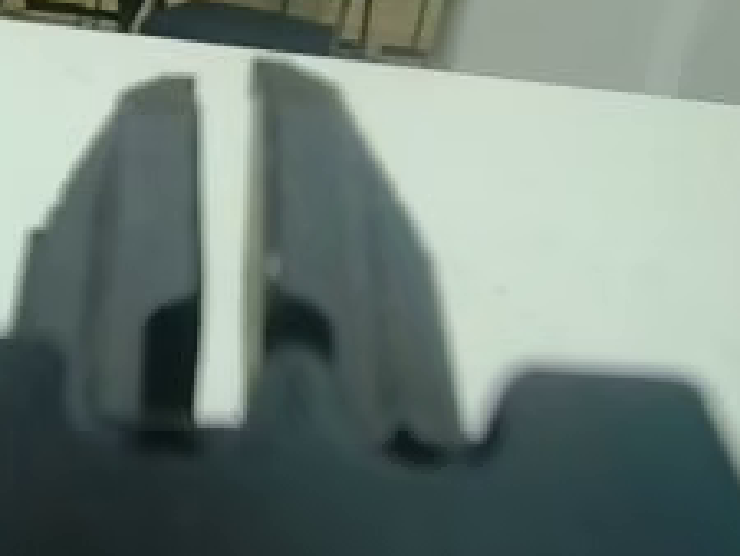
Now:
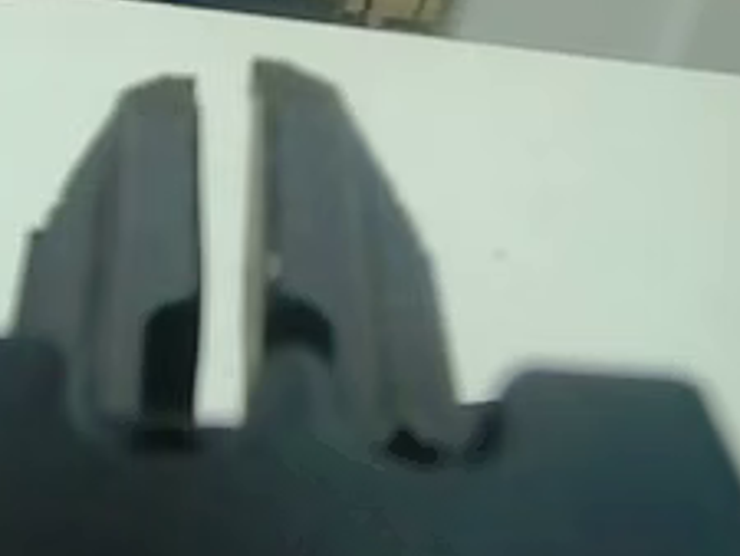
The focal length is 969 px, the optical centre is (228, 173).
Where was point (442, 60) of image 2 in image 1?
[437, 88]
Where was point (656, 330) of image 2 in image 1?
[655, 365]
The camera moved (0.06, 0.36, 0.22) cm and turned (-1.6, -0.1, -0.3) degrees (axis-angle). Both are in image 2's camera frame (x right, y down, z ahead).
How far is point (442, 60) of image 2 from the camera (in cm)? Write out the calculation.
Match in image 1: (437, 88)
Lens distortion: small
Without the rotation = (437, 88) rotated by (1.6, 0.1, 0.3) degrees = (440, 62)
Shift in x = 440 − 442 = -2 px, too small to triangulate
Estimated depth ≈ 65.2 cm
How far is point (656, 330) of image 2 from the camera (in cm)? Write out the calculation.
Match in image 1: (655, 365)
Lens distortion: small
Without the rotation = (655, 365) rotated by (1.6, 0.1, 0.3) degrees = (654, 339)
Shift in y = 339 − 330 = 9 px, too small to triangulate
Estimated depth ≈ 32.8 cm
